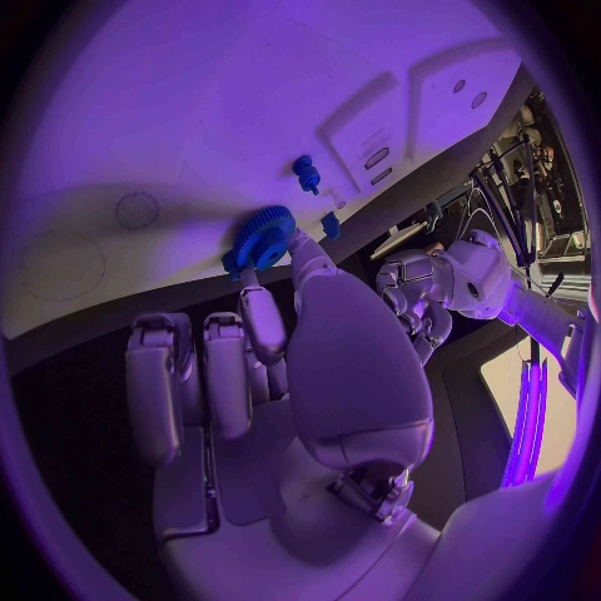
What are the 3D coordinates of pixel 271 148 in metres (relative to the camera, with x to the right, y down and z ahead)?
(-0.013, -0.066, 0.077)

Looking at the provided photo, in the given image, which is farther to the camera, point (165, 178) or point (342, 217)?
point (342, 217)

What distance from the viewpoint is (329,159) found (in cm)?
10.5

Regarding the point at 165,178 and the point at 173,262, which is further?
the point at 173,262

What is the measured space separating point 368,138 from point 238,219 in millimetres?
105

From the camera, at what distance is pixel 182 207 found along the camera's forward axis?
0.08 metres

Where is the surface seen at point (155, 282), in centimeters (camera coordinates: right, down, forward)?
(-12.6, -1.3, 12.2)

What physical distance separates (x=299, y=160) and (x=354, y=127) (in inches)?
1.49

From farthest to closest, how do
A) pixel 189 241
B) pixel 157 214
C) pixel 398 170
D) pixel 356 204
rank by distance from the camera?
pixel 356 204 → pixel 398 170 → pixel 189 241 → pixel 157 214

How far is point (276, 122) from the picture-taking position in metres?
0.06

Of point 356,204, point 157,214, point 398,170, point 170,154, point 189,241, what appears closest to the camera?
point 170,154

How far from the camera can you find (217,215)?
103 mm

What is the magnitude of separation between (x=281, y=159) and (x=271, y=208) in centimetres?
4.0

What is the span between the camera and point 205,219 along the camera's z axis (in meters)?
0.10

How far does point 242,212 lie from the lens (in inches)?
4.51

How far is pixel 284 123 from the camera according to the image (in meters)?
0.07

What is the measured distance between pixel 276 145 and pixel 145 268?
0.379ft

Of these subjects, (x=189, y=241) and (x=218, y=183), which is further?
(x=189, y=241)

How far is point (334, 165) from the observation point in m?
0.11

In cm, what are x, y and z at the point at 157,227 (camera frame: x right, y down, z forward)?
(-8.1, -3.5, 7.6)

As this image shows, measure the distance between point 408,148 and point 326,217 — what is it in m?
0.11

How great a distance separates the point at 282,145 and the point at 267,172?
17mm

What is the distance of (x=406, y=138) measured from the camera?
0.10 metres
